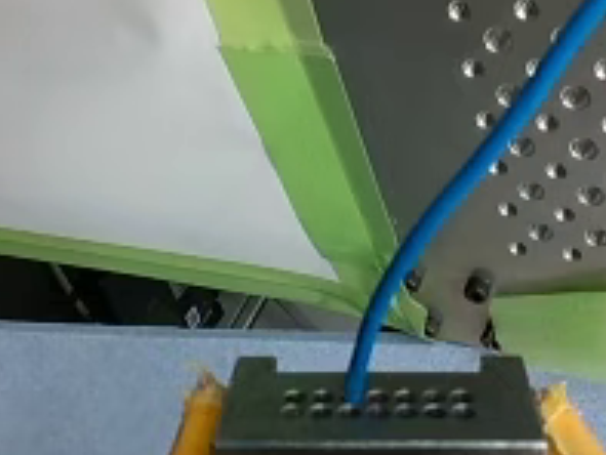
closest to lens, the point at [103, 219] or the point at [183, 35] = The point at [183, 35].
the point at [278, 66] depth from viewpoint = 12.6 inches.
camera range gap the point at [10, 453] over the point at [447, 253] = 8.9 inches.
